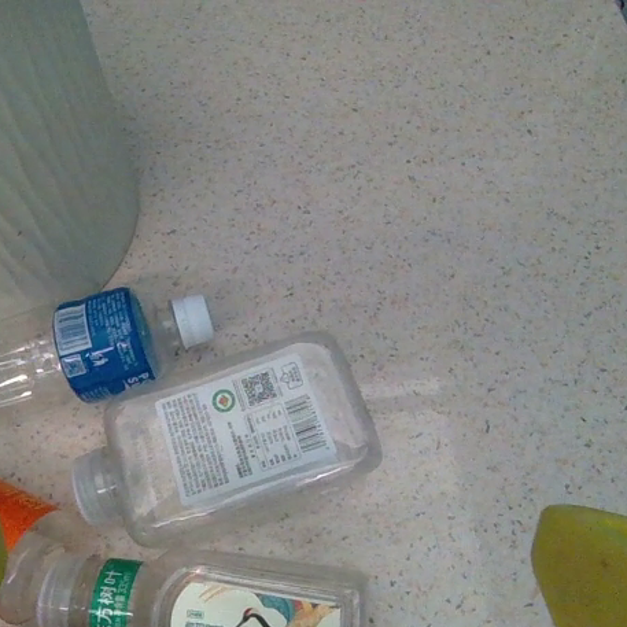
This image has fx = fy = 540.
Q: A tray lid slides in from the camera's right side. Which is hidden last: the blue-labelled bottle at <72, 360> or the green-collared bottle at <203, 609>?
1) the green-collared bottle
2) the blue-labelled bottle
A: 2
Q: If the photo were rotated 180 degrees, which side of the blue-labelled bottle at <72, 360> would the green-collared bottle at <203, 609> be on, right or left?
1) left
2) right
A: 1
